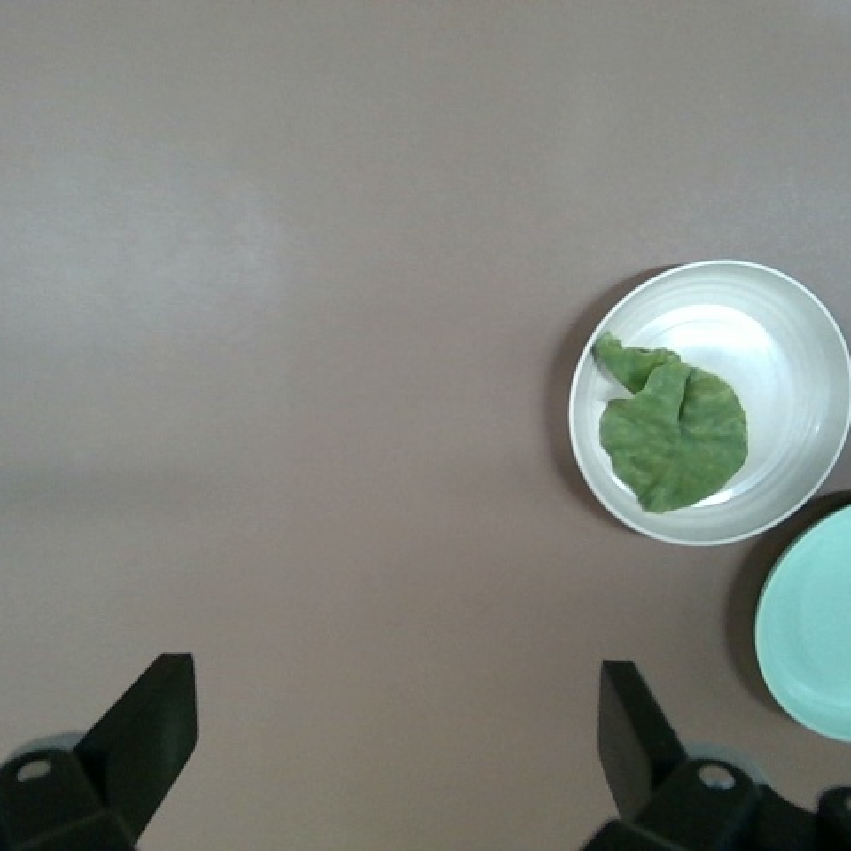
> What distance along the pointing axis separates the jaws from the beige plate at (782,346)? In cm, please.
32.1 centimeters
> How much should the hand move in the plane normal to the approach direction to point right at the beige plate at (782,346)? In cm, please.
right by 24.7 centimeters and up by 9.5 centimeters
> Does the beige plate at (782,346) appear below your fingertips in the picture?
no
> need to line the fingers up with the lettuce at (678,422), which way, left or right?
right
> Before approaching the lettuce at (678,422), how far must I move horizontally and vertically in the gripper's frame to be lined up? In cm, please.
right by 17.3 centimeters and up by 4.2 centimeters
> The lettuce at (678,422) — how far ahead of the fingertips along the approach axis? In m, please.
0.314 meters
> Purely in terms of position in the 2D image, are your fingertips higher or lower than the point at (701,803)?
higher
